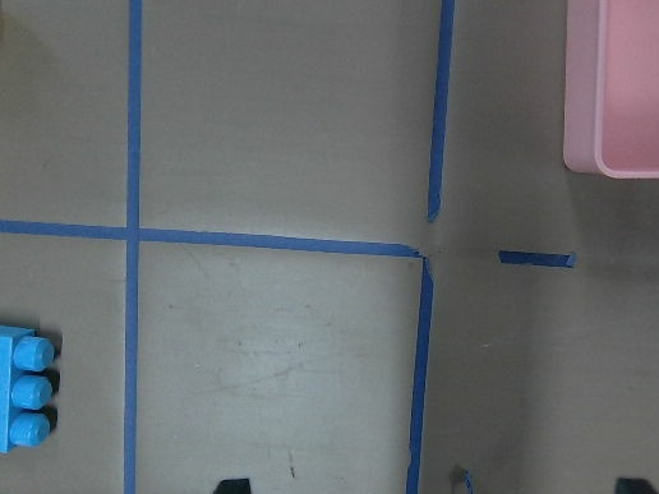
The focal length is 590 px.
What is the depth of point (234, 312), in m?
0.49
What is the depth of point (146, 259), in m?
0.48
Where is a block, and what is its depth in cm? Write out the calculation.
Location: (14, 355)
Edges: (17, 328), (17, 446)
Size in pixels = 446 - 328 = 118 px
Actual size ~ 9.4 cm
Depth = focal length * actual size / size in pixels = 590 * 9.4 / 118 = 47.0 cm
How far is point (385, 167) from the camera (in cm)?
47.1
